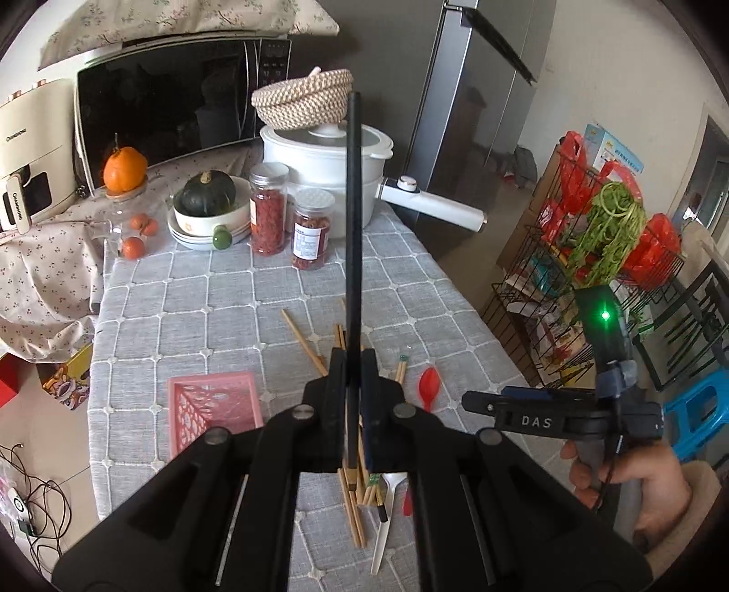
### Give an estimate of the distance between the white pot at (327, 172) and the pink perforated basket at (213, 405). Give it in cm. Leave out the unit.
34.1

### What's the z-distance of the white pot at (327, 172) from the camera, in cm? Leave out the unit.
39.2

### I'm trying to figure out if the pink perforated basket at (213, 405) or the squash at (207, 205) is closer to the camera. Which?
pink perforated basket

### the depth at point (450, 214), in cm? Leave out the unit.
46.8

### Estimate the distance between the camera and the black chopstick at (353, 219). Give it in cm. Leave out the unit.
10.5

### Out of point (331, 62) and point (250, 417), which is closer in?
point (250, 417)

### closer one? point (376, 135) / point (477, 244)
point (376, 135)

